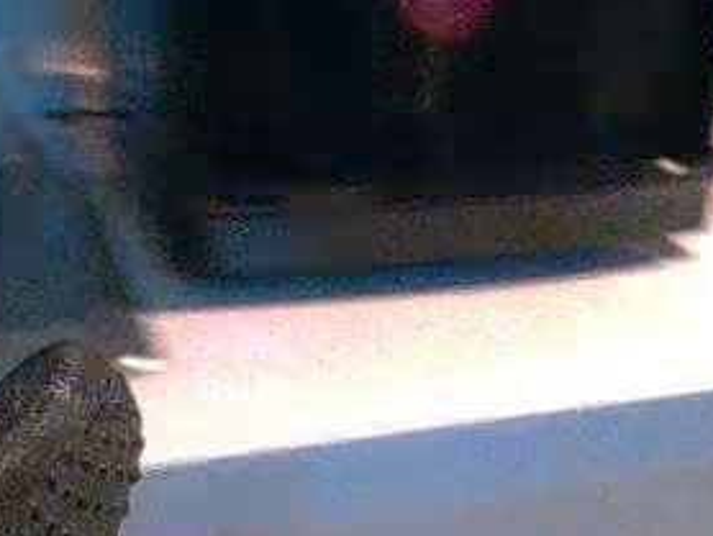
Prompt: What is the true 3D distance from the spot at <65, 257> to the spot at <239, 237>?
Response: 10.3 cm

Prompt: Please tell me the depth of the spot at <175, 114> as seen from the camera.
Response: 44.2 cm

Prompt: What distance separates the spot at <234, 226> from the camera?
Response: 45.2 cm

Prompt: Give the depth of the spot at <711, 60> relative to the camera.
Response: 52.5 cm

